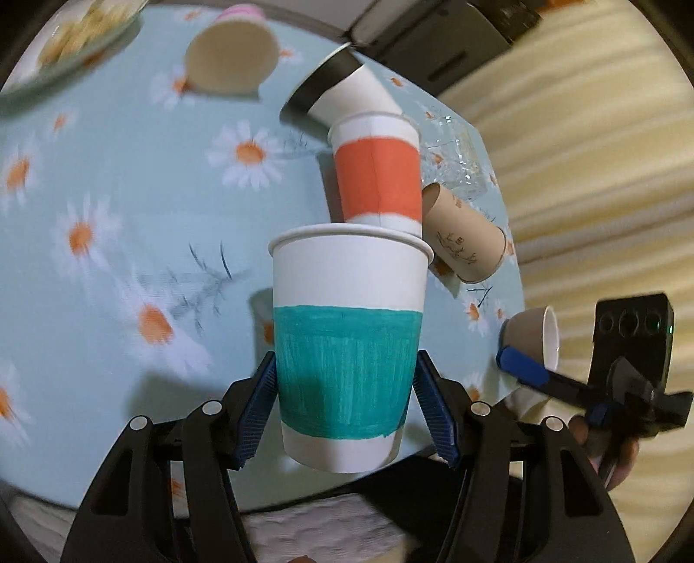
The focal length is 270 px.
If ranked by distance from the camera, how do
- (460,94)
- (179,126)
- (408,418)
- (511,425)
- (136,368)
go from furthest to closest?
(460,94), (408,418), (179,126), (136,368), (511,425)

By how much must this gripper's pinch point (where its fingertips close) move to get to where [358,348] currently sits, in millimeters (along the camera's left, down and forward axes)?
(-4, -16, -45)

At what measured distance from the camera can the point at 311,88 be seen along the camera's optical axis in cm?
16.0

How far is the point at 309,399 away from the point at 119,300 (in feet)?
0.396

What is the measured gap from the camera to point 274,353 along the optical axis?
10.8 centimetres

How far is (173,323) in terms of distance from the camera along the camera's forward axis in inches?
4.99

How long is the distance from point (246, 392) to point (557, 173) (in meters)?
1.041

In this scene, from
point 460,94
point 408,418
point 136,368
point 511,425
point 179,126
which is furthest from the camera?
point 460,94

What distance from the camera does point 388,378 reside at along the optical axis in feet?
0.296

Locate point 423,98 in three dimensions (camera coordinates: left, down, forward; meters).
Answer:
(-0.122, -0.310, 0.341)

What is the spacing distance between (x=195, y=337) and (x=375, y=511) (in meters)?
0.476

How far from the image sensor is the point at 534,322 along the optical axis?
0.895 feet

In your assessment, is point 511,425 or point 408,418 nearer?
point 511,425

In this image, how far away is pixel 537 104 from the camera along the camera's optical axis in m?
0.629

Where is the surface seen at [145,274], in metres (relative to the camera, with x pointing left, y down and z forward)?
(0.116, -0.009, 0.121)

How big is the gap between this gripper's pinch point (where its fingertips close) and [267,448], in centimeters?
8.3

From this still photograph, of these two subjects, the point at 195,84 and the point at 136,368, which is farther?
the point at 195,84

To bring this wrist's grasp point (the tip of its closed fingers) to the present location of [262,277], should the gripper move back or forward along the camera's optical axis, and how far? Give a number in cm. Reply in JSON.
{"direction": "forward", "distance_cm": 3.1}

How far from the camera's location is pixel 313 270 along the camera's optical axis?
8.8 centimetres

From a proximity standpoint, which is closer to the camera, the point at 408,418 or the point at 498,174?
the point at 408,418

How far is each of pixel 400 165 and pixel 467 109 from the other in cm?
109.9

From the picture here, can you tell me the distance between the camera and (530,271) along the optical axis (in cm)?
77.8

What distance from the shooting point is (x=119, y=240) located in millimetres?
113

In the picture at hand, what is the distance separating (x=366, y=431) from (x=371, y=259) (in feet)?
0.200

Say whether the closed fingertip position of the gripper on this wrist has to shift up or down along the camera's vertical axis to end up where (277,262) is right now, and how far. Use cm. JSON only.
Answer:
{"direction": "up", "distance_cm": 4.5}

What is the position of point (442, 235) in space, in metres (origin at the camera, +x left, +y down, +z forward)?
(-0.080, -0.046, 0.215)
